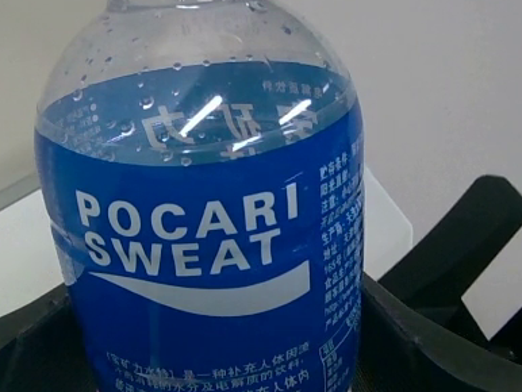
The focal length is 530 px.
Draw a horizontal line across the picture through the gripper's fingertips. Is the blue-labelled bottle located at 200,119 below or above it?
above
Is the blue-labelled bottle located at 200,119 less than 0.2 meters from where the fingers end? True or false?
true
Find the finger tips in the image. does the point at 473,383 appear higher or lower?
lower
